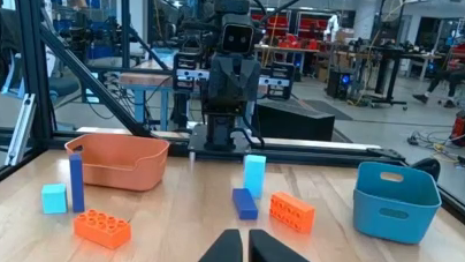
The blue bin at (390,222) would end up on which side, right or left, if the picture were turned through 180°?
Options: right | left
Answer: left
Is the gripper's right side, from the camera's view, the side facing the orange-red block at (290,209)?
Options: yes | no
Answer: yes
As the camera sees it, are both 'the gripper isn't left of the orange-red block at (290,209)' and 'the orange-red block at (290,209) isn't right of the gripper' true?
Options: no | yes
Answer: no
